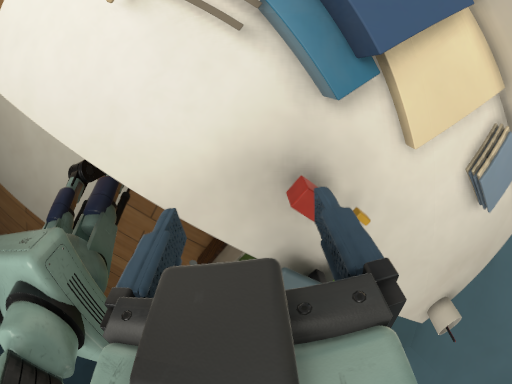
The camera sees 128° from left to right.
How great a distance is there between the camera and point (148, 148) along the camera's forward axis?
268 mm

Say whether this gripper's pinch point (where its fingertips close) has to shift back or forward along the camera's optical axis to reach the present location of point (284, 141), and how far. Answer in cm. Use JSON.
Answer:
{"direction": "forward", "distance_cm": 11.7}

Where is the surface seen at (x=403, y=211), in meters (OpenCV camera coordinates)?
(0.255, 0.034, 0.338)

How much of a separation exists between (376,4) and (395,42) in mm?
37

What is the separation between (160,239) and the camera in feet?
0.397

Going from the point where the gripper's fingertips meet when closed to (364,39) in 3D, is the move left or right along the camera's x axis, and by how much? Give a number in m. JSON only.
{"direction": "right", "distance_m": 0.099}

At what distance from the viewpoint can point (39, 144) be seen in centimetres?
91.3

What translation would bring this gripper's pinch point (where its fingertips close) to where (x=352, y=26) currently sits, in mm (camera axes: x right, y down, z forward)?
(90, -159, -9)

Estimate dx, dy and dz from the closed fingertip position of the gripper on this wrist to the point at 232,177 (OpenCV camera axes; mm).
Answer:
(-24, -35, 136)

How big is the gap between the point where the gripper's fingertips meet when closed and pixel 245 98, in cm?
15.3

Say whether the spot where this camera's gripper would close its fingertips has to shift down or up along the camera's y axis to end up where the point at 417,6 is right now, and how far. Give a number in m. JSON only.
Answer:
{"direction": "up", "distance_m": 0.192}

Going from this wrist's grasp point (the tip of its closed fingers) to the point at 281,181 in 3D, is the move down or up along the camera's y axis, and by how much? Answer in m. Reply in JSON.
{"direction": "up", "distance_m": 0.030}

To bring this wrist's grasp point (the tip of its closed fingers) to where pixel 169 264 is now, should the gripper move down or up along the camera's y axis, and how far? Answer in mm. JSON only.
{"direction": "down", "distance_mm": 28}

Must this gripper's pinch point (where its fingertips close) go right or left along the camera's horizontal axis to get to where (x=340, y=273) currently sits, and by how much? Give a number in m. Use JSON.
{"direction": "right", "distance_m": 0.049}

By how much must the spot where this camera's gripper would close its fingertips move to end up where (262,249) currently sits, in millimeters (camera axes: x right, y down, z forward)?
(17, 75, 198)

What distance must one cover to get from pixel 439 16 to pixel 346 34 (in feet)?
0.382

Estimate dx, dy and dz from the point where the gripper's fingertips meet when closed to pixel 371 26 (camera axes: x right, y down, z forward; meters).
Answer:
(0.101, -0.151, -0.022)

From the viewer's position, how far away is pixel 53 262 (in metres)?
0.232

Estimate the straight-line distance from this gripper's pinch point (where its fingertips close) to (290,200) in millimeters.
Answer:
109

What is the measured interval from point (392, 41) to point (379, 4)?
35mm
